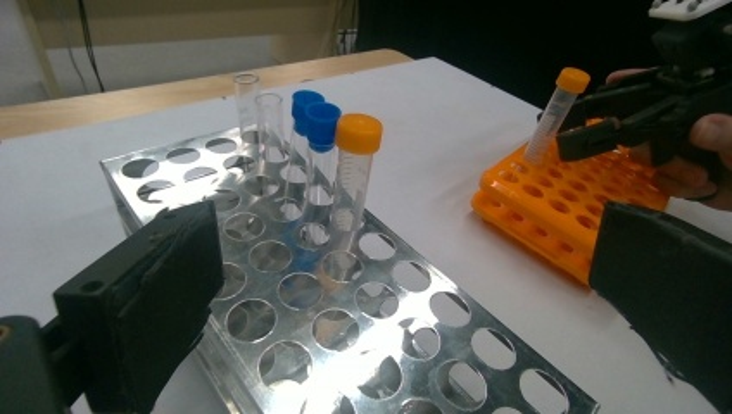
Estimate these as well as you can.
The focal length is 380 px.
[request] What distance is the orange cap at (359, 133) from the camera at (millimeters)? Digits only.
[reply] 162
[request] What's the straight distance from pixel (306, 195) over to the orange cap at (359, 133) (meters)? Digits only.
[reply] 0.059
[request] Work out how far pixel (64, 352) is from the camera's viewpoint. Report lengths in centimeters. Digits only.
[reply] 5.3
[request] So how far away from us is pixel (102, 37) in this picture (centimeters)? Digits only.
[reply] 126.2
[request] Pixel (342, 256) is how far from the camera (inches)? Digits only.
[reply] 7.1
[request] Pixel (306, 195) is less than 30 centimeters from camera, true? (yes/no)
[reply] yes
